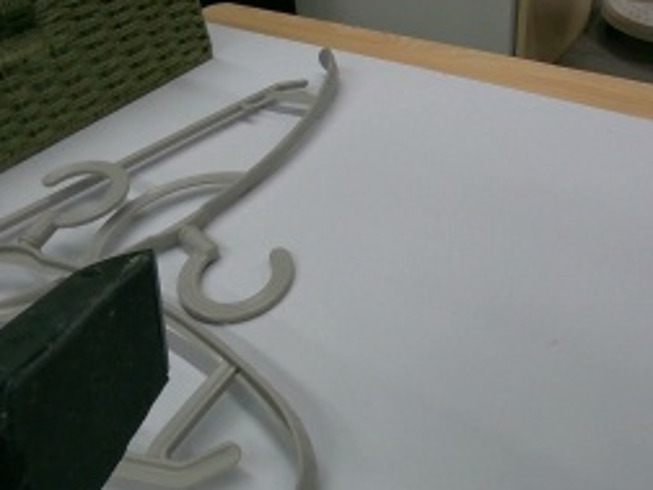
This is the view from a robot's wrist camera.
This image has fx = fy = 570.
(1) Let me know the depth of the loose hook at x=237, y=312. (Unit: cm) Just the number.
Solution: 29.8
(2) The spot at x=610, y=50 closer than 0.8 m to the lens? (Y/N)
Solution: N
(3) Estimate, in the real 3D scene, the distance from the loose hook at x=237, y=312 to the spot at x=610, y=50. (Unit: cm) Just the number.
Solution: 180.0
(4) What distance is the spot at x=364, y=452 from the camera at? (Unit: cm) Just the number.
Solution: 23.4
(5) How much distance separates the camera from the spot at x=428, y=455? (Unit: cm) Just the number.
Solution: 22.8
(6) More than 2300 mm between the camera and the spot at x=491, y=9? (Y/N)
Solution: N
